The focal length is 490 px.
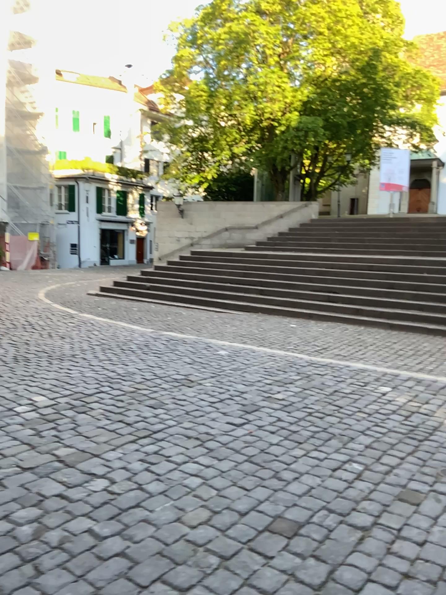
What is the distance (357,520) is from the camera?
2385 millimetres

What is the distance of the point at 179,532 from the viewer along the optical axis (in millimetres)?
2232

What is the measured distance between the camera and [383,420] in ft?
13.0

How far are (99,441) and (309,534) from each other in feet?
5.22

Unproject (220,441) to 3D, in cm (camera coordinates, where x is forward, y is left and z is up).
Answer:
(336, 1, -102)

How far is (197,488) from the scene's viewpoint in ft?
8.73

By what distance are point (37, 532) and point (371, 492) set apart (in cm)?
171

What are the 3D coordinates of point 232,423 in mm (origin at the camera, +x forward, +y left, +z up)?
(3764, -78, -1005)

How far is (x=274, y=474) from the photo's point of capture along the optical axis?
9.43ft

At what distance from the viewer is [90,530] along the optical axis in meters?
2.21

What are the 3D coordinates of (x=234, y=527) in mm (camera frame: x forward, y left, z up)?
(2285, -58, -1093)

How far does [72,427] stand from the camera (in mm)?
3535

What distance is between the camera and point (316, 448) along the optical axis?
3.31 meters

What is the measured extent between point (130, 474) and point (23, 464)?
645 mm

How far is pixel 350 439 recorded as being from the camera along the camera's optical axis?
11.5 ft
